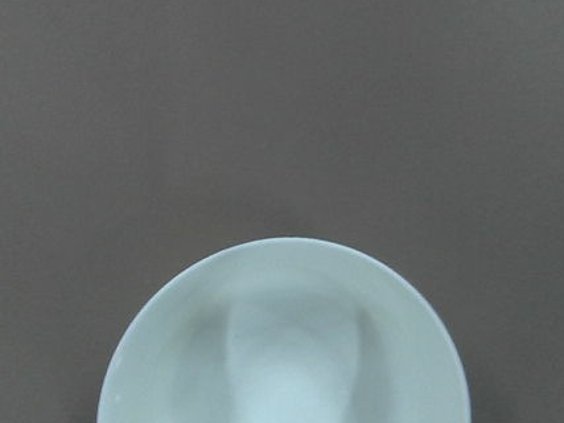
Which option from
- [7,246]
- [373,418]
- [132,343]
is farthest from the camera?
[7,246]

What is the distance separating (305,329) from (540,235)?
0.11m

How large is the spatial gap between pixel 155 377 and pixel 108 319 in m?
0.04

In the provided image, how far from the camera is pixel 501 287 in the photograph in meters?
0.25

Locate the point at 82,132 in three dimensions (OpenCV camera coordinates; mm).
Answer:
(-81, -32, 250)

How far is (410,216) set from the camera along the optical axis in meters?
0.25

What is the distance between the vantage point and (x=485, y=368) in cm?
24.6

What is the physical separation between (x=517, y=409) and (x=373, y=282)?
0.294 ft

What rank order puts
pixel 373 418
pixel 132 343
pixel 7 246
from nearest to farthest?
pixel 132 343 < pixel 373 418 < pixel 7 246

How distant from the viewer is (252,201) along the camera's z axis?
0.25m

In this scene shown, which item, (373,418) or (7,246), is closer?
(373,418)

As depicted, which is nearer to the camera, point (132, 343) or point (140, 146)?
point (132, 343)

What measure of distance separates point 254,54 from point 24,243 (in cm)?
12.0

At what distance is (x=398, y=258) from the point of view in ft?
0.82

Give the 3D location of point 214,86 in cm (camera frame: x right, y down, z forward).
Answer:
(-2.8, -5.1, 25.4)

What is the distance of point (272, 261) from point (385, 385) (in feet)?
0.20

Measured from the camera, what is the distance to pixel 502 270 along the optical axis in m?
0.25

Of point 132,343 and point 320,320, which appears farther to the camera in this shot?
point 320,320

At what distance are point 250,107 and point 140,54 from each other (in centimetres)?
5.0

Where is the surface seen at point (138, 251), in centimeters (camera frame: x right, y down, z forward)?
(-5.8, 1.6, 24.6)

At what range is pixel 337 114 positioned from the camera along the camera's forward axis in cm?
25.5

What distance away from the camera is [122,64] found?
0.25 meters

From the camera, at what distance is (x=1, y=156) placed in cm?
24.8
